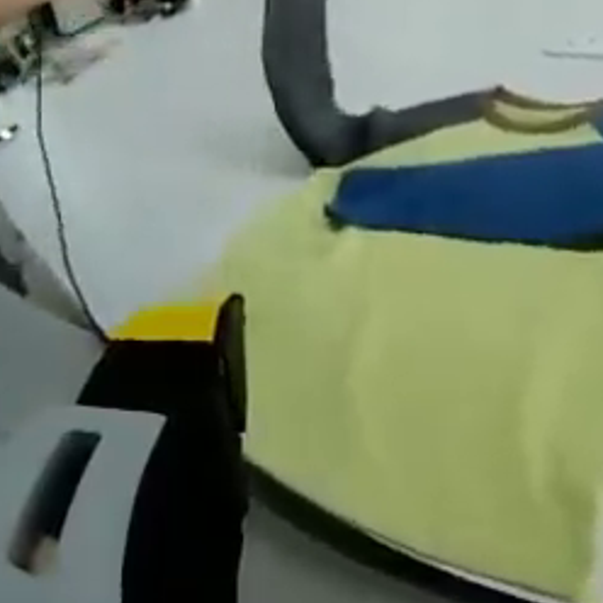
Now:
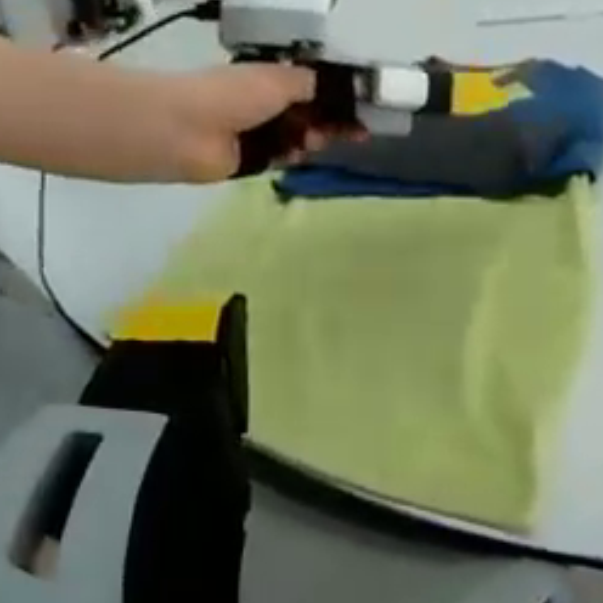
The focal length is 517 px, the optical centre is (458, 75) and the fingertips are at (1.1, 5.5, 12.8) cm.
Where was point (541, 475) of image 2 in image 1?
[601, 545]
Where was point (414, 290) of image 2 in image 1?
[471, 340]
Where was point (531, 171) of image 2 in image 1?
[600, 224]
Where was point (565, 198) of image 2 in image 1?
out of view
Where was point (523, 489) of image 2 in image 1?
[582, 559]
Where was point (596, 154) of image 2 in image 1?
out of view
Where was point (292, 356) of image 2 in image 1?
[338, 402]
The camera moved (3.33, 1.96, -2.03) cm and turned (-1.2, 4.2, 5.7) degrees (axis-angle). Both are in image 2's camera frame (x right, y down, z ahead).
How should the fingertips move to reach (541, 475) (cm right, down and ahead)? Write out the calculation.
Match in image 1: (601, 545)
Lens distortion: too large to triangulate
Depth by eye: about 18.4 cm
Right of the camera: about 3.8 cm
Down from the camera: about 18.6 cm
Offset = (right, down, depth) - fingertips = (3.8, 18.6, 18.4) - (1.1, 5.5, 12.8) = (2.7, 13.1, 5.6) cm
If I closed now, would that point be between the fingertips? no
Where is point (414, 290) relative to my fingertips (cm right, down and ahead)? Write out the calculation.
Match in image 1: (471, 340)
Lens distortion: too large to triangulate
Depth by eye: about 31.8 cm
Right of the camera: about -2.9 cm
Down from the camera: about 14.2 cm
Offset = (right, down, depth) - fingertips = (-2.9, 14.2, 31.8) - (1.1, 5.5, 12.8) = (-4.0, 8.7, 19.0) cm
If I closed now, would that point be between the fingertips? no
